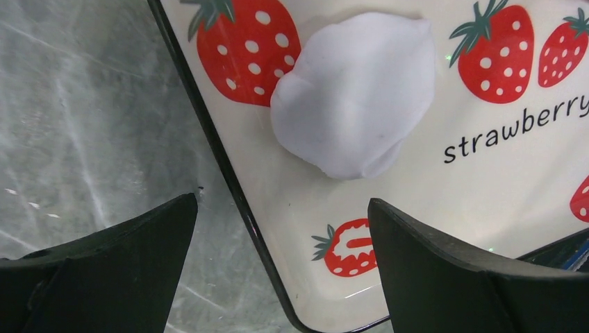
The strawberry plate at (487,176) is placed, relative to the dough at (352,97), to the right in this shot.
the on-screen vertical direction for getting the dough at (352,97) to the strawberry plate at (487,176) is down
